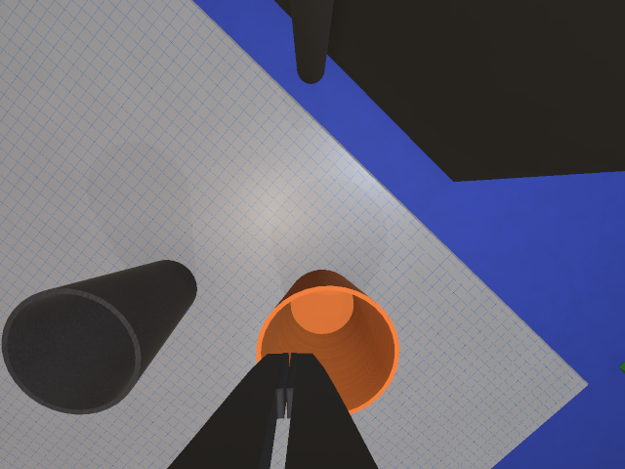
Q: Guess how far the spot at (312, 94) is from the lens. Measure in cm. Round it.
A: The depth of the spot at (312, 94) is 90cm.
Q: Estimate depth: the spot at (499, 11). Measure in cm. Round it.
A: The range from the camera to the spot at (499, 11) is 38cm.
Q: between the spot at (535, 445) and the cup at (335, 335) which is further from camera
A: Comparing the spot at (535, 445) with the cup at (335, 335), the object at greater depth is the spot at (535, 445).
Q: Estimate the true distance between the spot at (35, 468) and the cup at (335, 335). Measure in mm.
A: The direct distance between the spot at (35, 468) and the cup at (335, 335) works out to 338mm.
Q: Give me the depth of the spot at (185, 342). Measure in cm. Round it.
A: In camera coordinates, the spot at (185, 342) has a depth of 26cm.
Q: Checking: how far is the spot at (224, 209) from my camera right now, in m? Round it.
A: The depth of the spot at (224, 209) is 0.24m.
